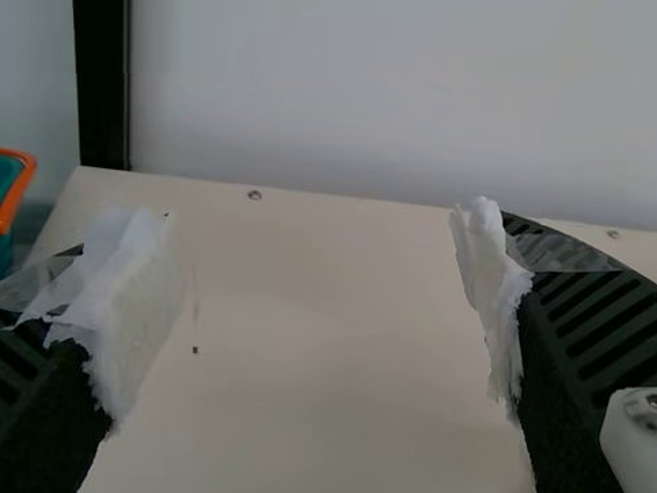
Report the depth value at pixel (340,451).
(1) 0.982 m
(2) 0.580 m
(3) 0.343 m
(3) 0.343 m
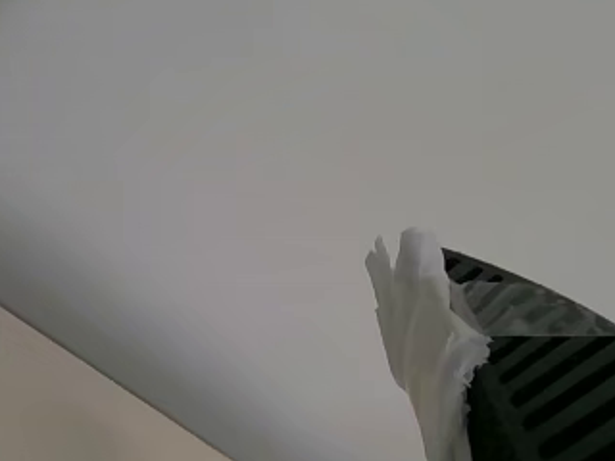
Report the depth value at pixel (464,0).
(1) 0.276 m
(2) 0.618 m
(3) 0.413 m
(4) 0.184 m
(3) 0.413 m
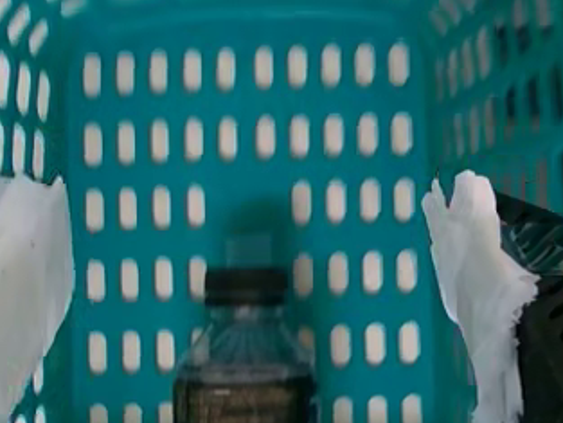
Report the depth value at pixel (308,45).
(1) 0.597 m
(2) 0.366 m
(2) 0.366 m
